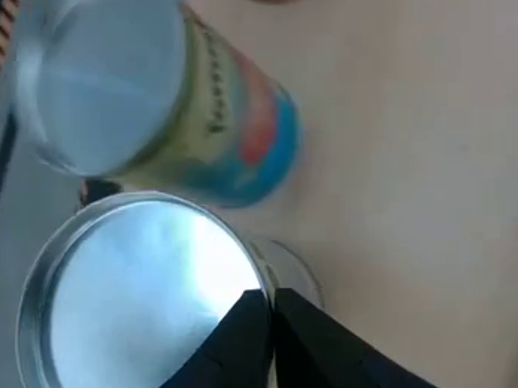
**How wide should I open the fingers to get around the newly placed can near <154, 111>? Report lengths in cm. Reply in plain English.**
From the image, the width of the newly placed can near <154, 111> is estimated at 6.1 cm.

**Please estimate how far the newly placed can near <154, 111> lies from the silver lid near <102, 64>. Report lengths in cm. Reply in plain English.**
A string stretched from the newly placed can near <154, 111> to the silver lid near <102, 64> would measure 2.7 cm.

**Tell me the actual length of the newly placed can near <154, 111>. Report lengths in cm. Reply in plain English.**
Lengthwise, the newly placed can near <154, 111> comes in at around 10.9 cm.

